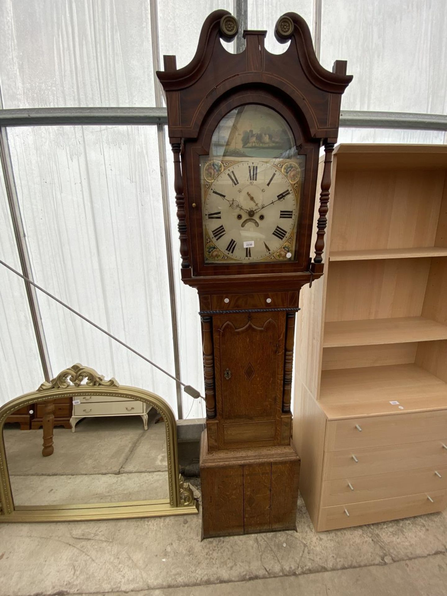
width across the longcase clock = 0.56 meters
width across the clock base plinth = 0.47 meters
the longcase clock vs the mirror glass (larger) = the longcase clock
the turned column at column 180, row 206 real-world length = 0.46 meters
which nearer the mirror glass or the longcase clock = the longcase clock
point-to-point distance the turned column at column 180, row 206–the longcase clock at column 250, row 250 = 0.33 meters
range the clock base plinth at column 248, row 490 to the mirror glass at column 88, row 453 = 0.97 meters
